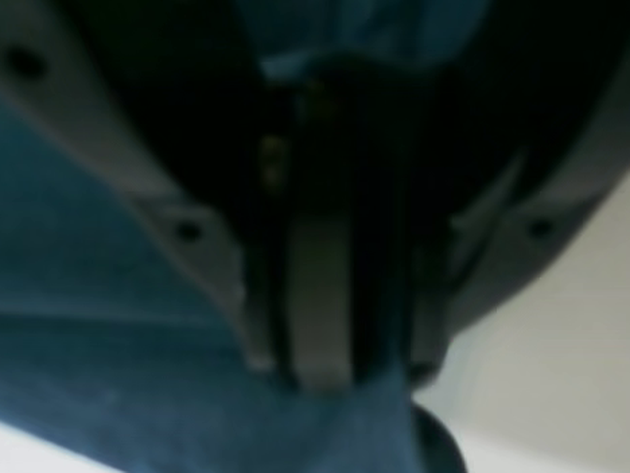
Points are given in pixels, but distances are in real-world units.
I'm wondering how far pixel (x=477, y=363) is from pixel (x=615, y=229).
4.8 cm

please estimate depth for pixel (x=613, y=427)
17.9 cm

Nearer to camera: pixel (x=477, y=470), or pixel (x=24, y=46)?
pixel (x=24, y=46)

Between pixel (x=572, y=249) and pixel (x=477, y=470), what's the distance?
6.1 cm

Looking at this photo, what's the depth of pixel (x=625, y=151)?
7.2 cm

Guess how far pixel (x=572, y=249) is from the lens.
17.9 cm

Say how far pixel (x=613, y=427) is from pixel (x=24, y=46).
16.6 cm

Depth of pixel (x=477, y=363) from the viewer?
18.1 cm

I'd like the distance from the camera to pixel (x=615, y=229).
17.8 cm

